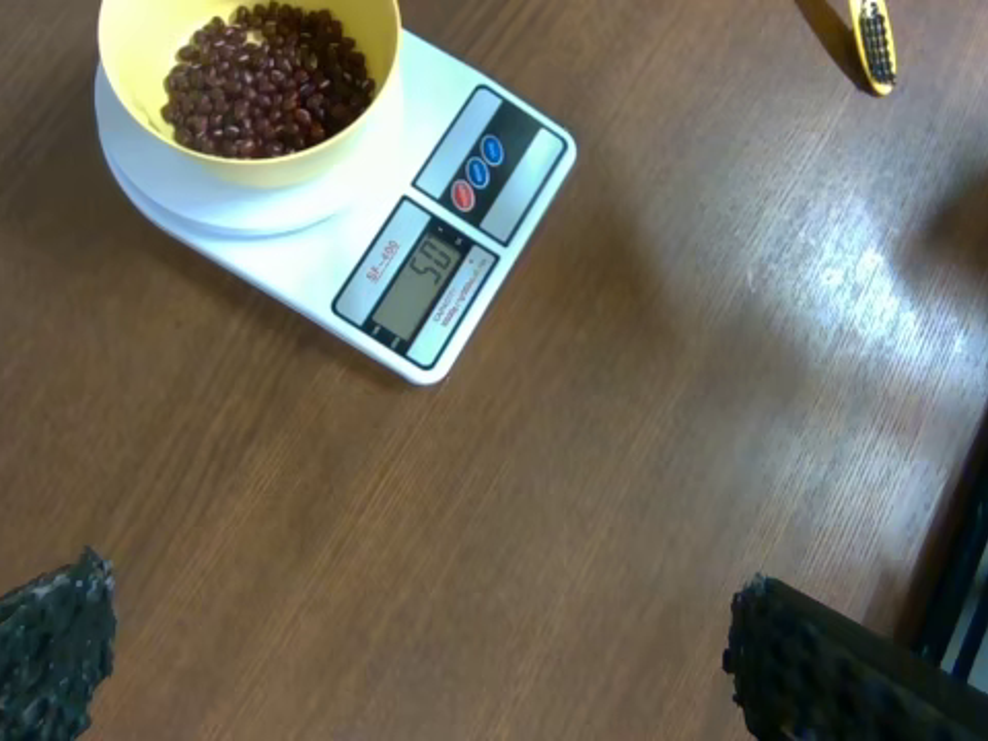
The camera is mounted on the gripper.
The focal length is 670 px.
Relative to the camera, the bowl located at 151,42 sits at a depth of 0.29 m.
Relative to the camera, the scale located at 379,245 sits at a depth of 0.32 m.
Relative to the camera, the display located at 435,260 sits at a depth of 0.32 m.
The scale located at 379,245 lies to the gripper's left.
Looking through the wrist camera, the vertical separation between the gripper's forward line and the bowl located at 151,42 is 0.07 m up.
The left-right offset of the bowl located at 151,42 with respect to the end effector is 0.12 m to the left.
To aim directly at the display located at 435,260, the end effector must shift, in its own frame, down.
